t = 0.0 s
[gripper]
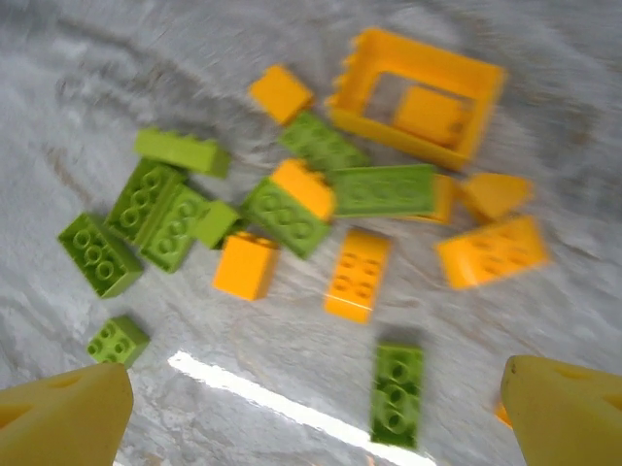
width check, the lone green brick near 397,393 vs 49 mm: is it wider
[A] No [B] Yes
[A]
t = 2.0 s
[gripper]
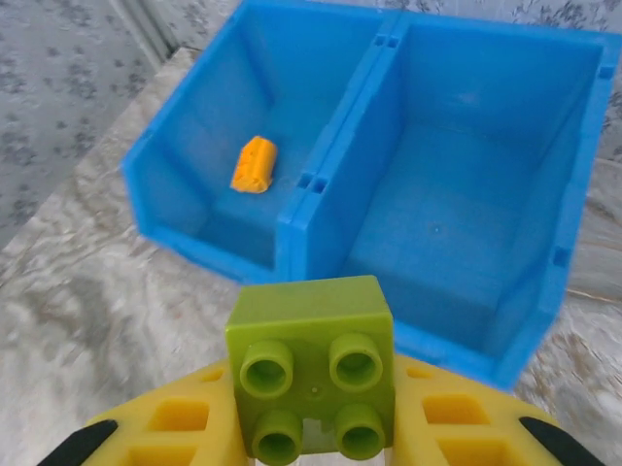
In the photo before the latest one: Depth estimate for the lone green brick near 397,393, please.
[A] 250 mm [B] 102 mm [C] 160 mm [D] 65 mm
[A]
